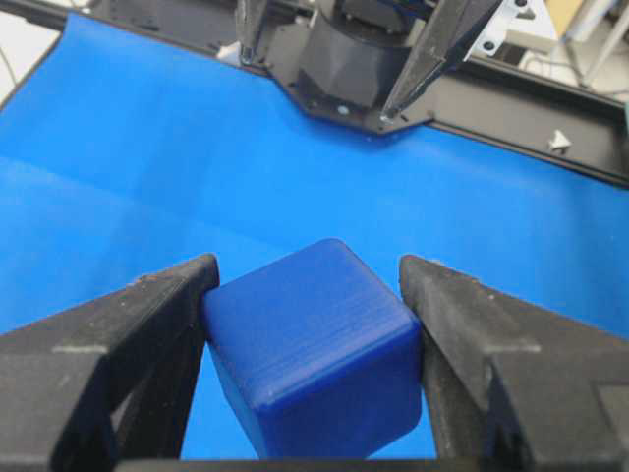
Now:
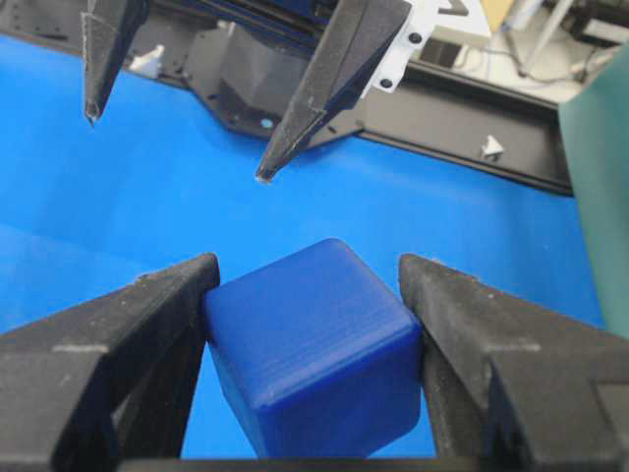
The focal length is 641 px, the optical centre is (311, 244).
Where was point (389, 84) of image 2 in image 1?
[492, 46]
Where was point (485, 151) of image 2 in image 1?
[552, 145]
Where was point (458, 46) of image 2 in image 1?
[522, 51]
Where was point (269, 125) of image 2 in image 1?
[345, 112]
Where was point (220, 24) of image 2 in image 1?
[297, 20]
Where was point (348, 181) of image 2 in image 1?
[419, 167]
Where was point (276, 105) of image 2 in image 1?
[353, 93]
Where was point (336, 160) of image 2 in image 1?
[408, 148]
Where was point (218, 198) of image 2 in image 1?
[298, 177]
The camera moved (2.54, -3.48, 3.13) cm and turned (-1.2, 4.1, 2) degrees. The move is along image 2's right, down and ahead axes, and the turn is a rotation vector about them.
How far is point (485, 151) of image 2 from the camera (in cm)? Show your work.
Same point in image 1: (552, 145)
Lens distortion: small
With the camera's turn undone = (552, 145) rotated by (1.2, -4.1, -2) degrees = (498, 126)
Parallax in y = 126 − 151 = -25 px
Pixels from centre = 126 − 244 = -118 px
Depth = (focal length × move down − pixels from centre × move ahead) ÷ parallax = (641 × (-3.48) − (-118) × 3.13) ÷ (-25) = (-2230.68 − (-369.34)) ÷ (-25) = -1861.34 ÷ (-25) = 74.5 cm
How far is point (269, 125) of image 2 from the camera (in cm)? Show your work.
Same point in image 1: (345, 112)
Lens distortion: small
With the camera's turn undone = (345, 112) rotated by (1.2, -4.1, -2) degrees = (294, 98)
Parallax in y = 98 − 125 = -27 px
Pixels from centre = 98 − 244 = -146 px
Depth = (focal length × move down − pixels from centre × move ahead) ÷ parallax = (641 × (-3.48) − (-146) × 3.13) ÷ (-27) = (-2230.68 − (-456.98)) ÷ (-27) = -1773.7 ÷ (-27) = 65.7 cm
